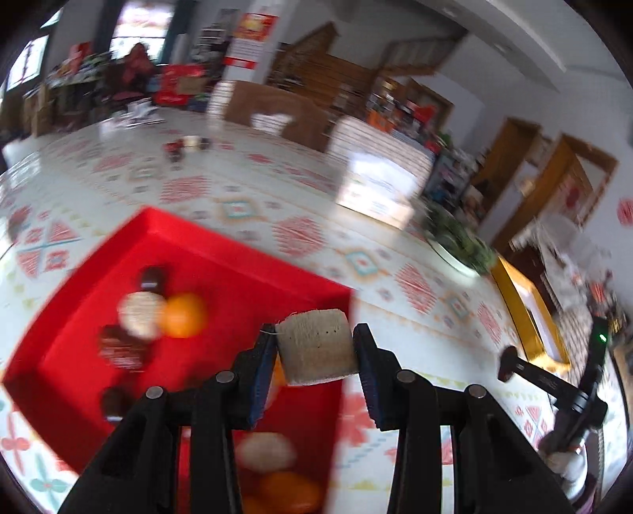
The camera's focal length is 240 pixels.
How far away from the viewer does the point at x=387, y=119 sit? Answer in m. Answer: Approx. 2.286 m.
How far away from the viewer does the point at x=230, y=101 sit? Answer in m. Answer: Approx. 0.731 m.
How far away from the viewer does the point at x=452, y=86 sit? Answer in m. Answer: Approx. 3.132 m.
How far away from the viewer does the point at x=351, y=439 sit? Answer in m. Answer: Approx. 0.158 m.
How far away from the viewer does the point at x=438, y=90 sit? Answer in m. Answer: Approx. 3.278 m.
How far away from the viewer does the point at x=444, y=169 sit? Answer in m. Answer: Approx. 3.366 m.
